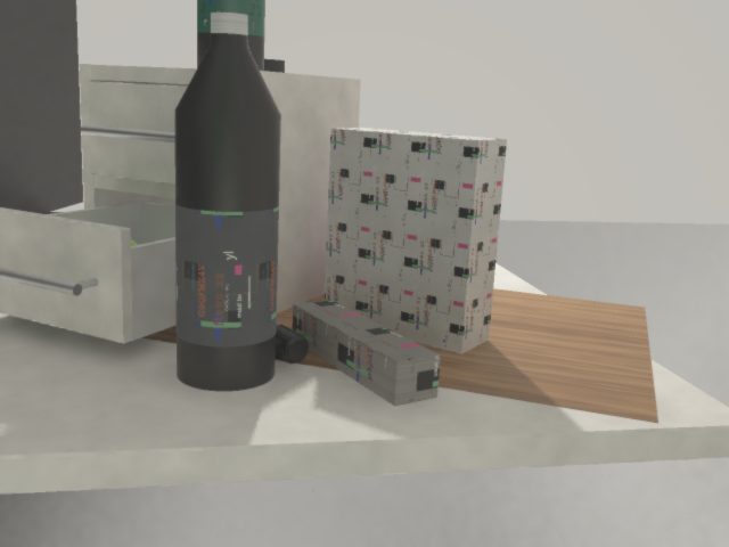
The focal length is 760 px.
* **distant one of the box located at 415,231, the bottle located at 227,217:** The box
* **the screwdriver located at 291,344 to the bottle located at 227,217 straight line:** 153 mm
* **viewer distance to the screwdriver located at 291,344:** 713 mm
